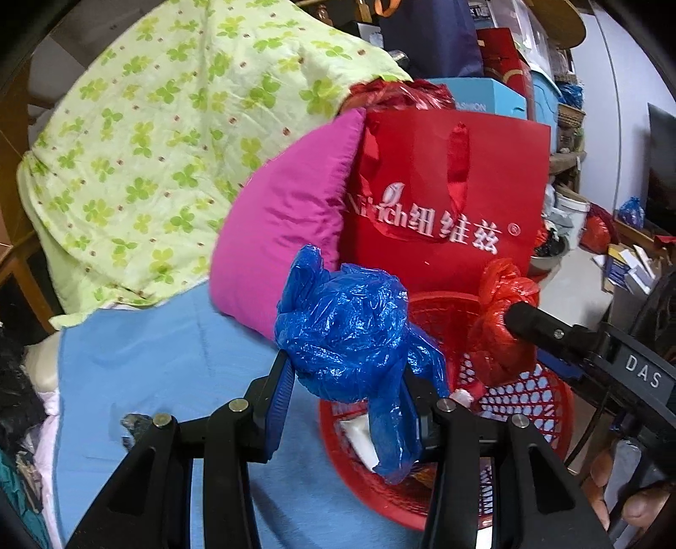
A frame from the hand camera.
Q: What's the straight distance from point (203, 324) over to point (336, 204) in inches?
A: Going straight from point (203, 324) to point (336, 204) covers 15.1 inches.
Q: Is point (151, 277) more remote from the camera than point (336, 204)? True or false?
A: true
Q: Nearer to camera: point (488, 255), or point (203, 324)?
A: Looking at point (488, 255) and point (203, 324), what sits nearer the lens is point (488, 255).
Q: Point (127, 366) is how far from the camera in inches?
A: Looking through the camera, point (127, 366) is about 17.0 inches away.
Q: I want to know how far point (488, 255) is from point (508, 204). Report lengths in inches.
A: The estimated distance from point (508, 204) to point (488, 255) is 2.8 inches.
